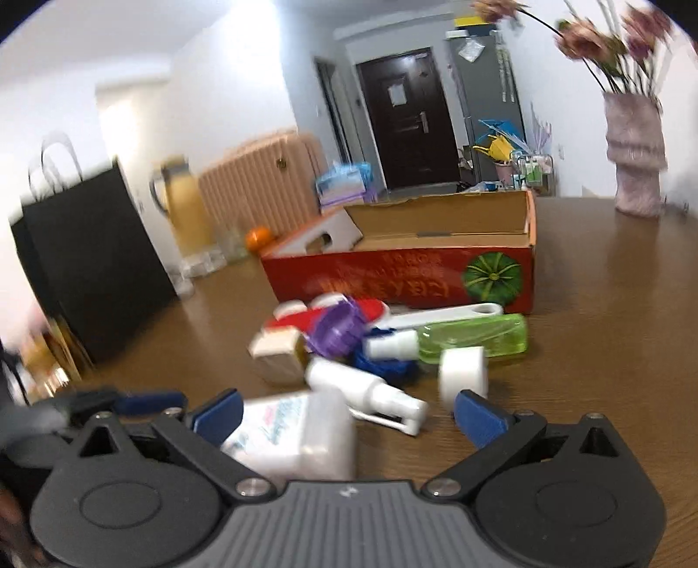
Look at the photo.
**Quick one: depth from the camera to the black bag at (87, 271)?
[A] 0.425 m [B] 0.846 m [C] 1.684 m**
[A] 0.425 m

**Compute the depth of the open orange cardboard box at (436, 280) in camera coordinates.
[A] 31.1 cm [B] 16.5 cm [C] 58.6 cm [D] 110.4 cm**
[A] 31.1 cm

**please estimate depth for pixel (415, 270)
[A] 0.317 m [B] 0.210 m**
[A] 0.317 m

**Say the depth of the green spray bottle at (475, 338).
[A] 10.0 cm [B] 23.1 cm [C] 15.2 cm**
[B] 23.1 cm

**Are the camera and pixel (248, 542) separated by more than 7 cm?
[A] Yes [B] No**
[B] No

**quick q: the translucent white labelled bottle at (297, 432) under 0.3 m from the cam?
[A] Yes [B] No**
[A] Yes

